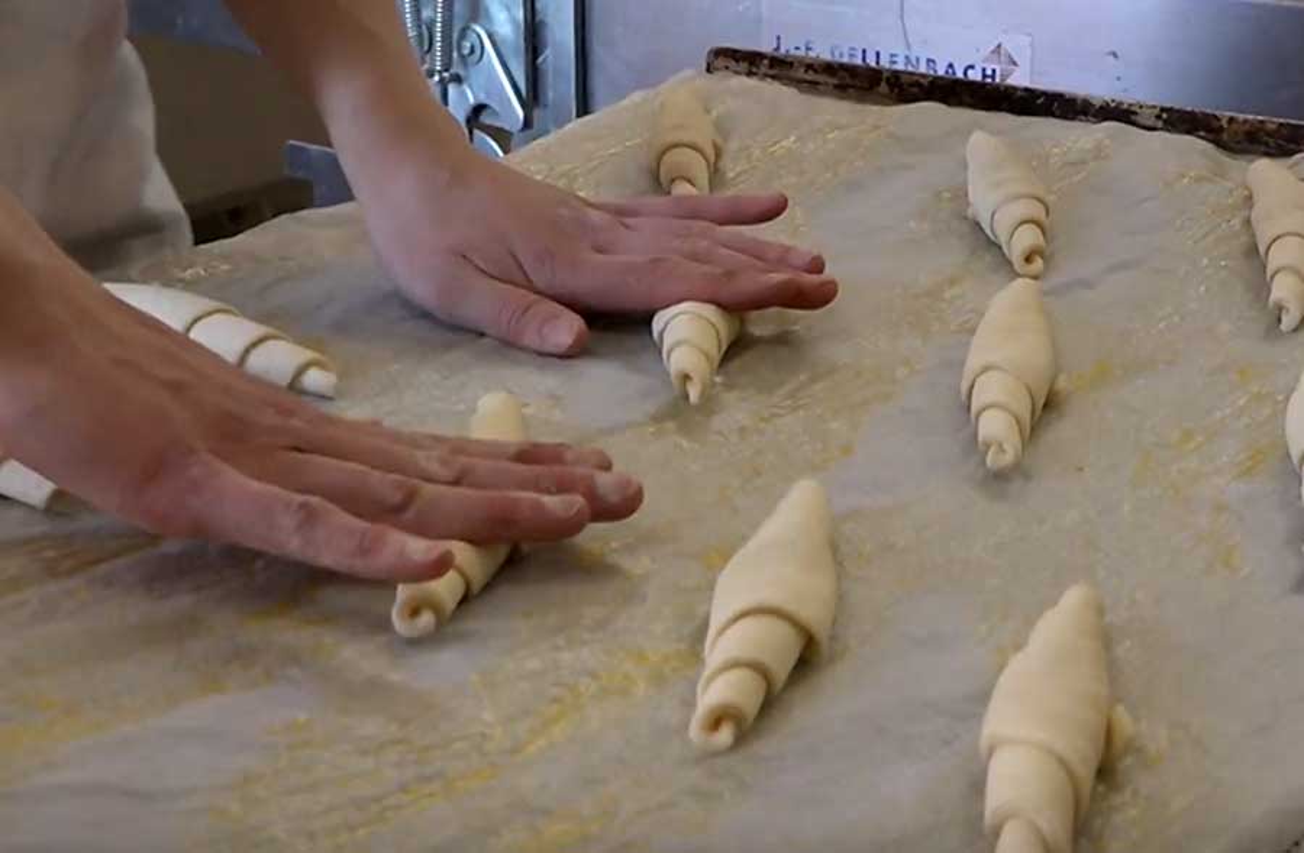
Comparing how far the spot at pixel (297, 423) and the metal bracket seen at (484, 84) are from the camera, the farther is the metal bracket seen at (484, 84).
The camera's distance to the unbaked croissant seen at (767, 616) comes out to 0.918 m.
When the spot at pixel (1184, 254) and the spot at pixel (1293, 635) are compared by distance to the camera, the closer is the spot at pixel (1293, 635).
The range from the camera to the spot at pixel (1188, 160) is 1.275 m.
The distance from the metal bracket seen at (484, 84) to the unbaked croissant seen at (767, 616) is 0.747 m.
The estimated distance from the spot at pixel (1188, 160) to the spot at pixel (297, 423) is 0.507 m.
